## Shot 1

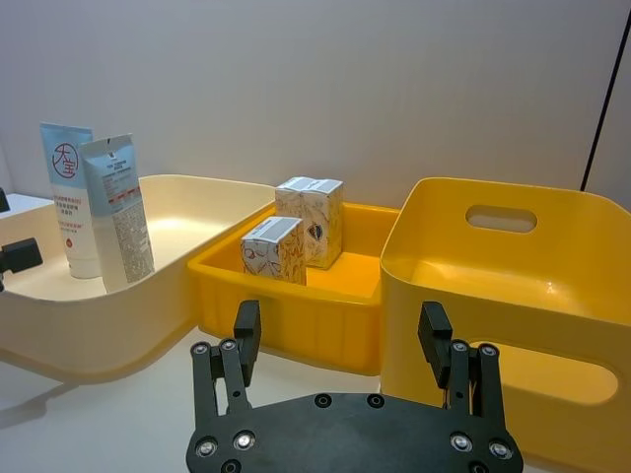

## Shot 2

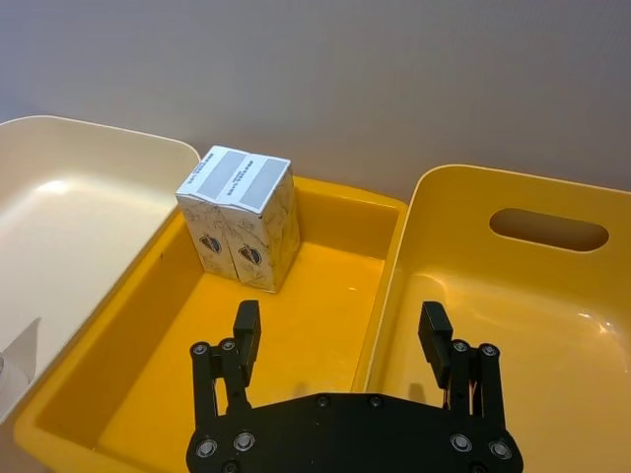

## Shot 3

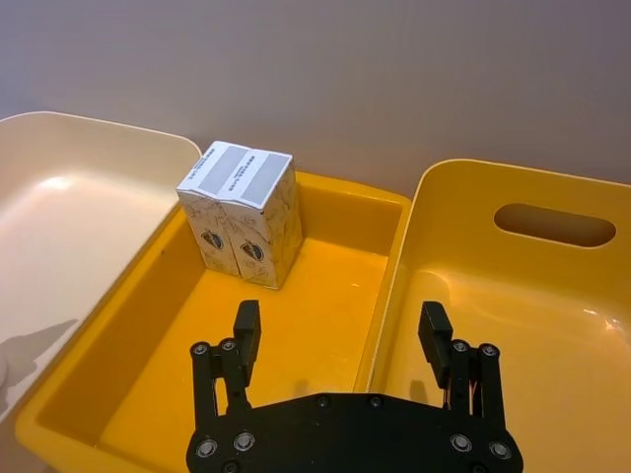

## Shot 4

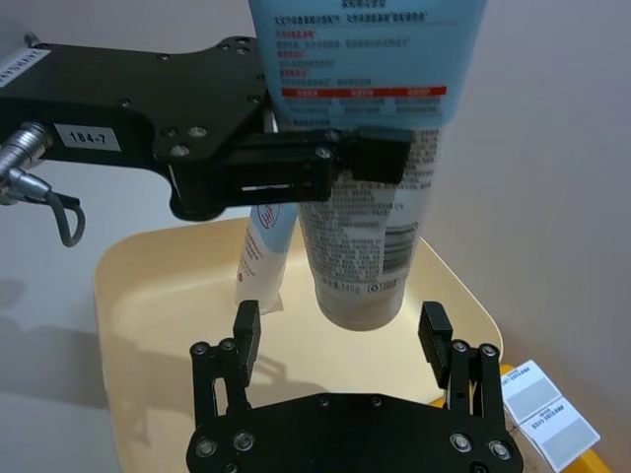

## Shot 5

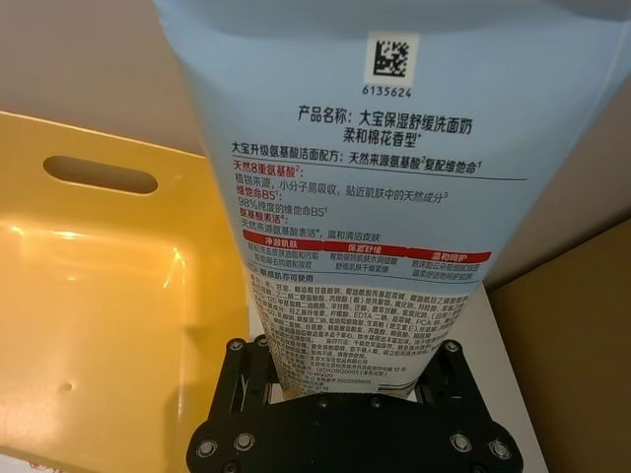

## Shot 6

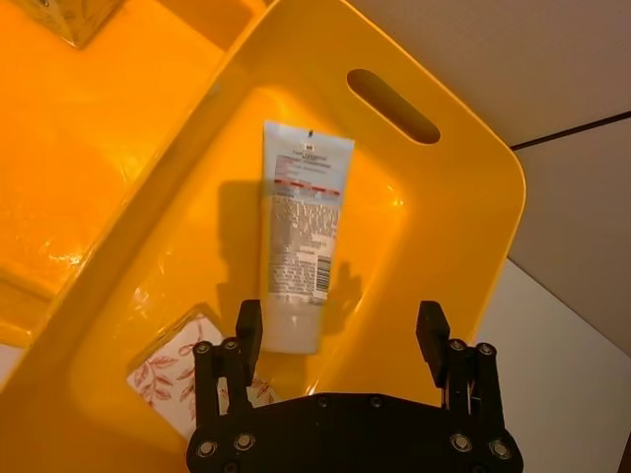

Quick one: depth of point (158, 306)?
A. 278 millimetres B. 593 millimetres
A. 278 millimetres
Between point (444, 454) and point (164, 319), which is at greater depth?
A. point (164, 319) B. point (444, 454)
A. point (164, 319)
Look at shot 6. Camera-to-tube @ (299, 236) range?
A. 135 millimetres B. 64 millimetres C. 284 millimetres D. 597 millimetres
C. 284 millimetres
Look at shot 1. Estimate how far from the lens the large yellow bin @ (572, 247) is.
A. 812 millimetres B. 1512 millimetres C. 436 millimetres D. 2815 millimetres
C. 436 millimetres
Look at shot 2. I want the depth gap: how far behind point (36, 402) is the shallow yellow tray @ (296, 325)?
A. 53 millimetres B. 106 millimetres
B. 106 millimetres
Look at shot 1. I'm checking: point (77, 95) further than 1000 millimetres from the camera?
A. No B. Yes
A. No
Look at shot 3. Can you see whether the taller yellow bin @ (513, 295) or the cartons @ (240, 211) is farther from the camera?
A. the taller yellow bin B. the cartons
A. the taller yellow bin
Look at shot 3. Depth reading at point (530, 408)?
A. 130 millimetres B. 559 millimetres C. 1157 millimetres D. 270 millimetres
D. 270 millimetres
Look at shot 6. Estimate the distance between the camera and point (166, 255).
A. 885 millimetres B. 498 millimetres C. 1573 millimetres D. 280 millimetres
D. 280 millimetres
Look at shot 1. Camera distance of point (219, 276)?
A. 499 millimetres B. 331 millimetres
B. 331 millimetres
